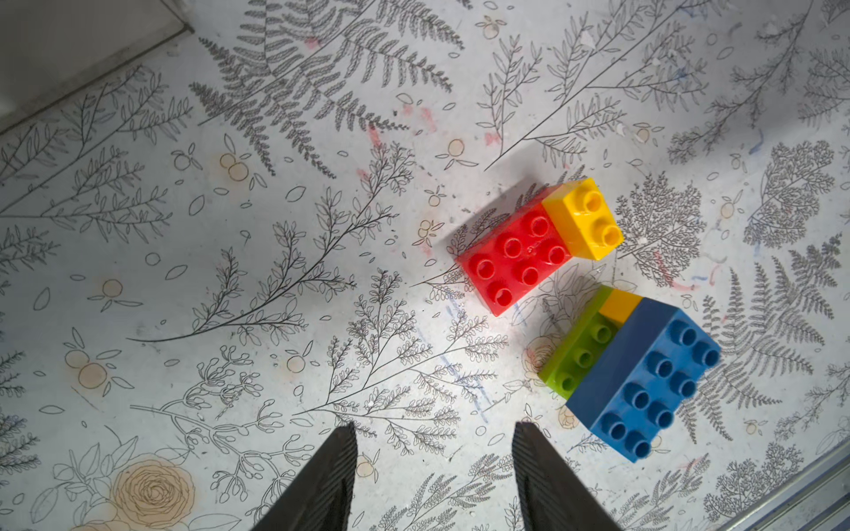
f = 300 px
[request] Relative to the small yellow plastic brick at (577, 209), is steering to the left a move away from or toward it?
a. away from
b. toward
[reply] a
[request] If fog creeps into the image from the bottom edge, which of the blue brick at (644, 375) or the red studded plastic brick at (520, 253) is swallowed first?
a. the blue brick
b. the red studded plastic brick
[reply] a
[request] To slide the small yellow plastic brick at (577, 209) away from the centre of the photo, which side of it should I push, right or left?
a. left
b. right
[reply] a
